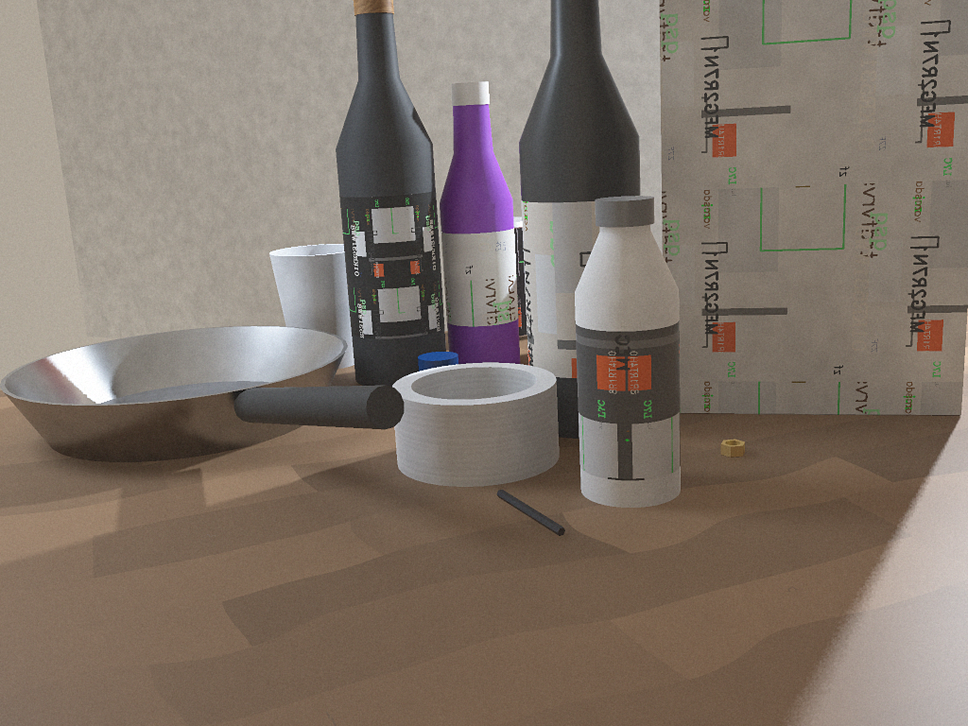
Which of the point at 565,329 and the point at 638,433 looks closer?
the point at 638,433

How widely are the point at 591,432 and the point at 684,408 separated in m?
0.173

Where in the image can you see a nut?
(733,448)

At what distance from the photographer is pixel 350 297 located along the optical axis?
0.790m

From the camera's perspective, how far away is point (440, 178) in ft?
14.714

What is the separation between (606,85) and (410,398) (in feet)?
0.735

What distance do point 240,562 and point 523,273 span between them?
498 millimetres

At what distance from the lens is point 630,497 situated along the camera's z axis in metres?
0.517

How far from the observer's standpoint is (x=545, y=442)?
577mm

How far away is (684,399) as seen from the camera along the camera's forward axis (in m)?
0.672

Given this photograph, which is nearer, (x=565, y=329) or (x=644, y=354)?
(x=644, y=354)

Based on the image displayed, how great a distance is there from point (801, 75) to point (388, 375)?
14.63 inches

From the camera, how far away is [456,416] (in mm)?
553

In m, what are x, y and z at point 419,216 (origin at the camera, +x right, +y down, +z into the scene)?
(-0.050, -0.112, 0.763)

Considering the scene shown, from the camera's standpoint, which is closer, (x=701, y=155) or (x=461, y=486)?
(x=461, y=486)

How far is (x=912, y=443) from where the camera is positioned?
0.592 meters

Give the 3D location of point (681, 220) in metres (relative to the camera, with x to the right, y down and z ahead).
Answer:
(0.128, -0.092, 0.645)

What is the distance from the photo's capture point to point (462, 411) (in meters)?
0.551
